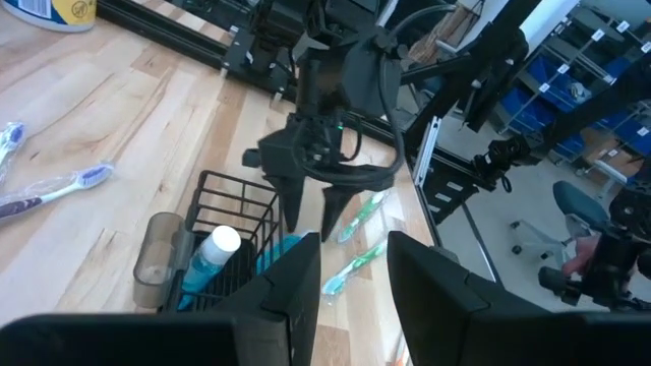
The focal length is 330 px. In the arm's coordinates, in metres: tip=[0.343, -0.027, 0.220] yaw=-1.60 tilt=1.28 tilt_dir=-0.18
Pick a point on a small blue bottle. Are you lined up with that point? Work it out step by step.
Small blue bottle: at (214, 253)
Where the gripper would land if lowered straight down: below the image
Gap right in the image: about -0.036 m
Gap up in the image: about 0.086 m
Image right, in the arm's axes = (cos(yaw), sin(yaw)) = (cos(-1.60), sin(-1.60)) = (-0.029, -1.000)
Image up, in the arm's axes = (-sin(yaw), cos(yaw)) = (1.000, -0.029)
Move = gap right * image right + gap up * image up = -0.036 * (-0.029, -1.000) + 0.086 * (1.000, -0.029) = (0.087, 0.034) m
Goal = tip + move = (0.343, -0.027) + (0.087, 0.034) = (0.430, 0.007) m
Distance to move = sqrt(0.087^2 + 0.034^2) = 0.093 m
Lined up (within 0.02 m)? 0.093 >= 0.02, so no
